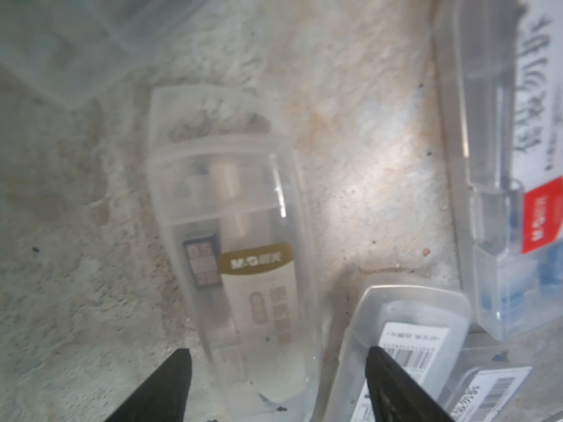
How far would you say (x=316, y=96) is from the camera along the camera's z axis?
0.225ft

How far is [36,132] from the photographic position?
6.3 centimetres

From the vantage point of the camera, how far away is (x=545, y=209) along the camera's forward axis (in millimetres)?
76

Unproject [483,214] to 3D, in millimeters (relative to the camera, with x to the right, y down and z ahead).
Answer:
(70, 1, 83)

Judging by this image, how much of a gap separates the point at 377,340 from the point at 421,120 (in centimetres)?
8.0

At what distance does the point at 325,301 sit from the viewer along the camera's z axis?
101 mm

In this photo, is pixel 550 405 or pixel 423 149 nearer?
pixel 423 149

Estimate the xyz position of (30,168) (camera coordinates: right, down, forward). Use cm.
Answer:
(-7.1, -1.1, 6.7)

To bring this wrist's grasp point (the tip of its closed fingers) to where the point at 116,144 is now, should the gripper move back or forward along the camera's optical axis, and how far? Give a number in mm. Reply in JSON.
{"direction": "back", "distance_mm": 26}

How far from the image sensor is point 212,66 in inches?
2.44

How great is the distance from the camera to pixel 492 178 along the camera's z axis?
0.240 feet

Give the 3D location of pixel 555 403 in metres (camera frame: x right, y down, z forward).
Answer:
(0.200, 0.131, 0.169)

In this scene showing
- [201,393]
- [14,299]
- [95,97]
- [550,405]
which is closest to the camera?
[95,97]

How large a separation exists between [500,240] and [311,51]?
0.283 ft

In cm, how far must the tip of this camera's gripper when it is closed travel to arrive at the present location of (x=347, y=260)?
4.5

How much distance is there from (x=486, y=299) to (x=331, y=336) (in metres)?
0.07

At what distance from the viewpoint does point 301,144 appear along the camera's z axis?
0.07m

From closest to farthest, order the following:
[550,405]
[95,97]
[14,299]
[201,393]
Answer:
[95,97] → [14,299] → [201,393] → [550,405]

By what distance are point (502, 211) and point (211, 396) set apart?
14.7 cm

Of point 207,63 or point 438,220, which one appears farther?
point 438,220

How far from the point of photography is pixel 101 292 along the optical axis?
86 millimetres

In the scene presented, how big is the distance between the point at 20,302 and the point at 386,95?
141 millimetres

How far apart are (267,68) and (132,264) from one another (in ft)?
0.25

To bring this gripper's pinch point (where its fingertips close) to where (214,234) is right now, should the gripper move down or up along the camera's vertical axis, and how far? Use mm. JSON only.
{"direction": "up", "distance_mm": 47}

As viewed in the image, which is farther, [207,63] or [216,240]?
[216,240]

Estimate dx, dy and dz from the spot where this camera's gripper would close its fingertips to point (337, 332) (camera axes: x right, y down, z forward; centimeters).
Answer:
(2.7, 0.0, 1.7)

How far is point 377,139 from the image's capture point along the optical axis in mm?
75
